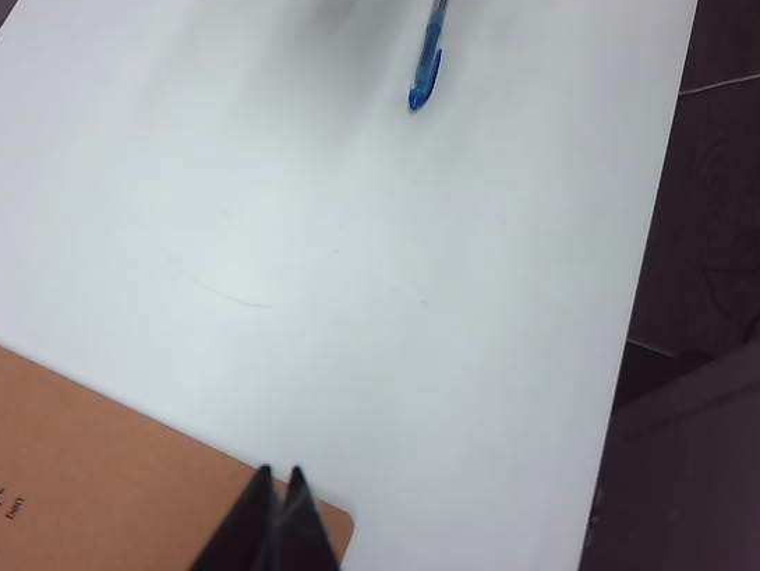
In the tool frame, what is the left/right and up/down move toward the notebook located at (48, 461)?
Aligning the claw with the notebook located at (48, 461) in the gripper's own frame takes 5.6 inches left and 7.2 inches down.
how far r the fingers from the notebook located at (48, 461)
The notebook located at (48, 461) lies roughly 11.2 inches from the fingertips.
